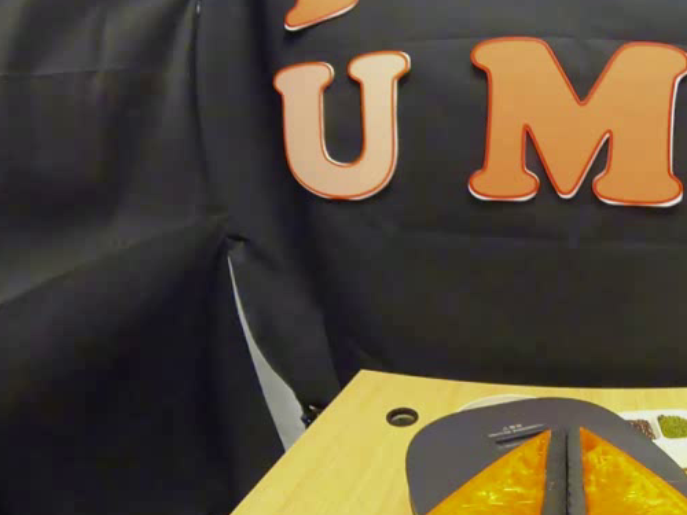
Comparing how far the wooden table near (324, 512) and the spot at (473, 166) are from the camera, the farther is the spot at (473, 166).
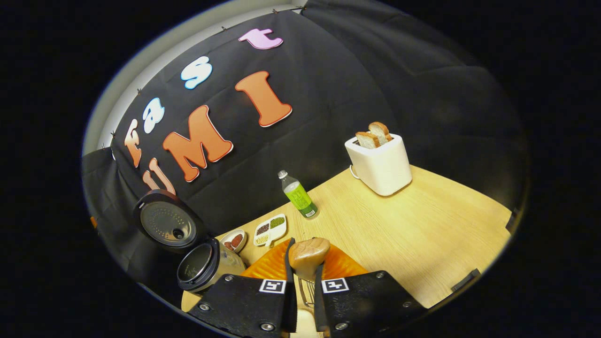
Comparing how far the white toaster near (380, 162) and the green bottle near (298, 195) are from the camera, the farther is the green bottle.
